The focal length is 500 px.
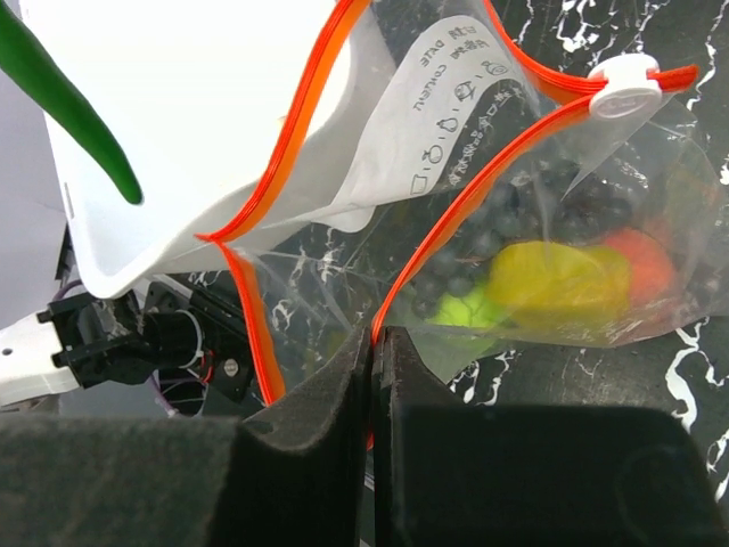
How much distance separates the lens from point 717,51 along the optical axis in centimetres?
29.9

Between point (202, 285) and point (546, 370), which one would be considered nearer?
point (546, 370)

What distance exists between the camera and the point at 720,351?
0.292m

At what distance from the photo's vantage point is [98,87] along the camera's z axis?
0.538m

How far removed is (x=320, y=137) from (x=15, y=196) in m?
0.640

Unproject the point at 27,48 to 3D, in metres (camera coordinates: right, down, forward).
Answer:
(-0.108, -0.073, 0.168)

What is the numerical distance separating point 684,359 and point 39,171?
772 mm

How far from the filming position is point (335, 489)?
73mm

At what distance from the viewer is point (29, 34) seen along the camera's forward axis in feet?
0.551

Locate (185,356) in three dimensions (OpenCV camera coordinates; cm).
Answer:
(-19.1, 8.9, 54.2)

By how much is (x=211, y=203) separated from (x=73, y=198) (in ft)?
0.618

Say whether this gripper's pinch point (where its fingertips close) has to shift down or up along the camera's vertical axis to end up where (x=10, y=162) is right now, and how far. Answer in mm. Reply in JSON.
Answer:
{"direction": "up", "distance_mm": 160}

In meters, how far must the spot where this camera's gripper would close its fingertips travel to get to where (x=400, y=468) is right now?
0.110

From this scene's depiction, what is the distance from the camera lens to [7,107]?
637 mm

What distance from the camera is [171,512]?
0.105 feet

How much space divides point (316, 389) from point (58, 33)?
0.594m

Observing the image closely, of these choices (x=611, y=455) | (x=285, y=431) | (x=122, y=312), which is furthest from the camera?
(x=122, y=312)

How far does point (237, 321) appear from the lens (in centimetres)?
54.2

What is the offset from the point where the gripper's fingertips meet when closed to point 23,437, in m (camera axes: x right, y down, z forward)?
(-0.027, -0.007, -0.113)

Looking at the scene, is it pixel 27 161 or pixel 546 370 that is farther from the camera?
pixel 27 161

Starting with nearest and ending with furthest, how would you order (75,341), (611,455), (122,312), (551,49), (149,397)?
(611,455), (551,49), (75,341), (122,312), (149,397)

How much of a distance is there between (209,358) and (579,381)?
389 mm

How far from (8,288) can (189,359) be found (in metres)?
0.351

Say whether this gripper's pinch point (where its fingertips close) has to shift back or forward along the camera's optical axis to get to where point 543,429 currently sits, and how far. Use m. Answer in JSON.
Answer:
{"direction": "back", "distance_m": 0.116}

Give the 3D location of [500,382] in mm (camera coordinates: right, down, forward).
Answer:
(105, 84, 373)

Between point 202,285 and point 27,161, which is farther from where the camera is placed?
point 27,161

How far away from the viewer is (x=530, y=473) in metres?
0.032
